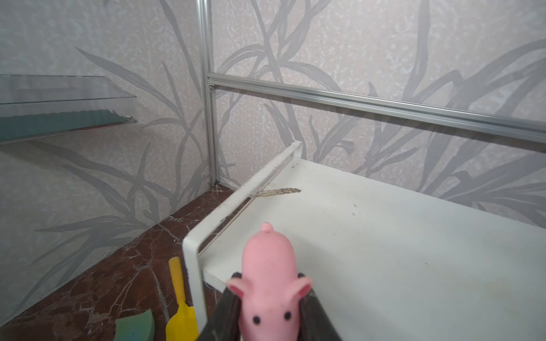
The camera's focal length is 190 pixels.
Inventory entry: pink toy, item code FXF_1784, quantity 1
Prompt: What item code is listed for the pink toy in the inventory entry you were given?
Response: FXF_1784

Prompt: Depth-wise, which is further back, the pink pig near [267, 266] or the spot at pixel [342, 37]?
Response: The spot at pixel [342, 37].

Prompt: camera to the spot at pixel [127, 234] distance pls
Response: Around 60.2 centimeters.

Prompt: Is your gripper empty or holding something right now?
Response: Holding something

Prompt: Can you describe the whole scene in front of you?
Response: A pink toy is held between dark gripper fingers in front of a wide white surface with a white rail along one side. A yellow tool and a green item are at the lower left, near a dark reddish-brown, marble-like surface. The walls have pale paper with a grey leaf pattern, and a clear shelf juts out on the left.

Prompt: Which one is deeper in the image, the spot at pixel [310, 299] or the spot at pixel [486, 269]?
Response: The spot at pixel [486, 269].

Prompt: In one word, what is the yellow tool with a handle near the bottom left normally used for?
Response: Scooping

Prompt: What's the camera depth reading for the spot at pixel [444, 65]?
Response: Around 39.1 centimeters.

